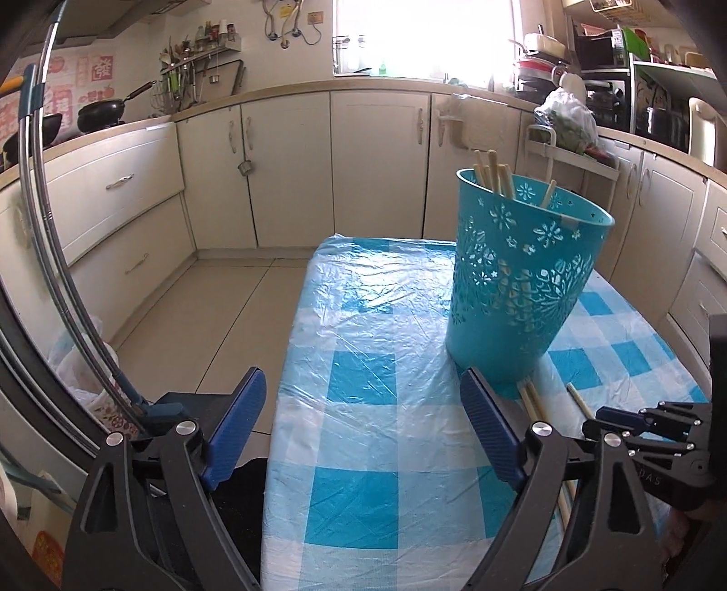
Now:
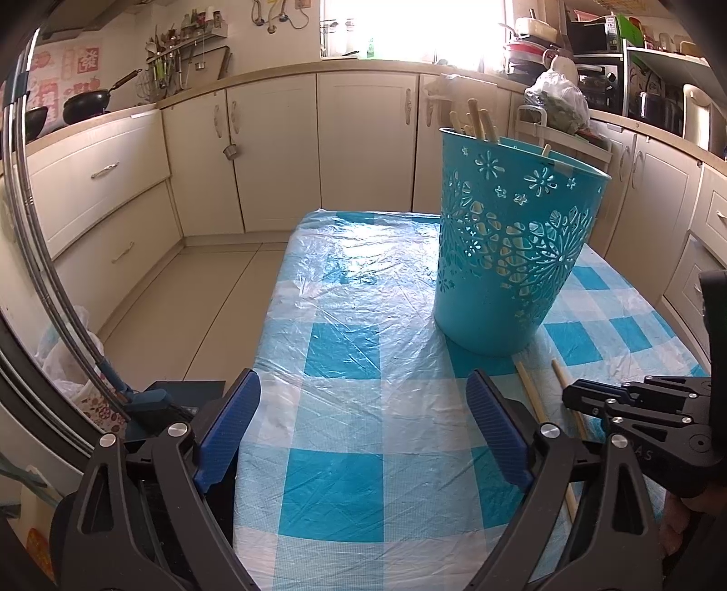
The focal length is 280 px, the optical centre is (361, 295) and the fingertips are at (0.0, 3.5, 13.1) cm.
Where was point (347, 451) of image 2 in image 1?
[366, 469]
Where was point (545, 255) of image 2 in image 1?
[549, 297]
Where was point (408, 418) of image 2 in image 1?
[421, 440]
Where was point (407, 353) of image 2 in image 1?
[421, 380]
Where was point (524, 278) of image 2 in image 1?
[529, 317]
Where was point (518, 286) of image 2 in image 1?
[524, 323]
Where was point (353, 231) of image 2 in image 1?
[370, 258]
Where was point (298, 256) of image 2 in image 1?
[317, 284]
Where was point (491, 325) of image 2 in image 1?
[499, 356]
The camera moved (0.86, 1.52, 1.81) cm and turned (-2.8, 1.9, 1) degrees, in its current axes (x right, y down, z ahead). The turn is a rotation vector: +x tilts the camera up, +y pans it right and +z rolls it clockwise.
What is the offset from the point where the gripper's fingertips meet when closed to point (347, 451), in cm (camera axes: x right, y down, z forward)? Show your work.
In image 1: (366, 469)
Lens distortion: too large to triangulate
Depth by eye: about 14.8 cm
Right of the camera: about -0.8 cm
Down from the camera: about 9.3 cm
From the fingertips = (right, down, depth) - fingertips = (-0.8, 9.3, 14.8) - (0.0, 3.5, 13.1) = (-0.8, 5.8, 1.7) cm
Between the fingers? no
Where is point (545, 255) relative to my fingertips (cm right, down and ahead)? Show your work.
In image 1: (549, 297)
Lens distortion: too large to triangulate
Depth by eye: about 14.0 cm
Right of the camera: about 11.0 cm
Down from the camera: about -2.4 cm
From the fingertips = (right, down, depth) - fingertips = (11.0, -2.4, 14.0) - (0.0, 3.5, 13.1) = (11.0, -5.9, 0.9) cm
Between the fingers? no
